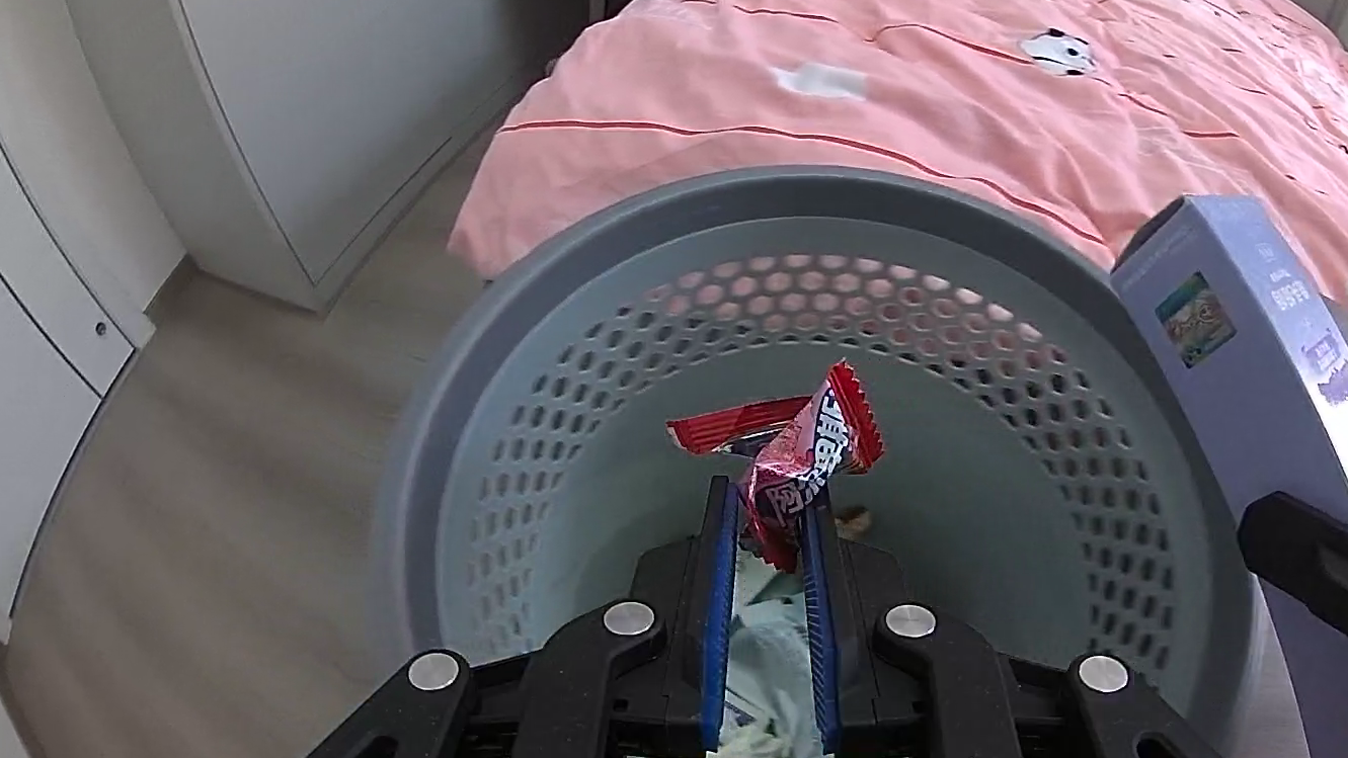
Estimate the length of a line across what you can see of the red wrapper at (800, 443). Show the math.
Real size ≈ 3.0 cm
Opposite edges: (742, 487), (865, 395)
Size in the image = √((865 - 742)² + (487 - 395)²) = 154 px
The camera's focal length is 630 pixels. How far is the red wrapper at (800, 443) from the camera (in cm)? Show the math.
Depth = focal length · real size / size in the image = 630 · 3.0 / 154 = 12.3 cm
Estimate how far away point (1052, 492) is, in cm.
24.9
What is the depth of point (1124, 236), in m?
0.411
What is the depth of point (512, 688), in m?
0.070
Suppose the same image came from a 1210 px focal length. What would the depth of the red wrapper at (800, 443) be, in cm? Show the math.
Depth = focal length · real size / size in the image = 1210 · 3.0 / 154 = 23.6 cm
